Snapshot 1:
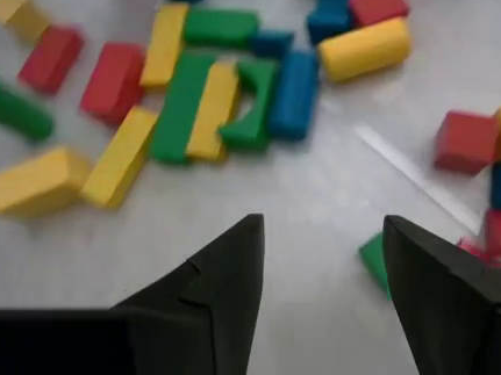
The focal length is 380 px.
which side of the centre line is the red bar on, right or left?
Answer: Left
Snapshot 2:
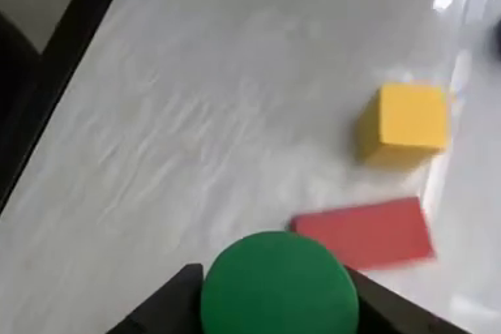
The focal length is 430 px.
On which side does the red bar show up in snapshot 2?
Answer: Right
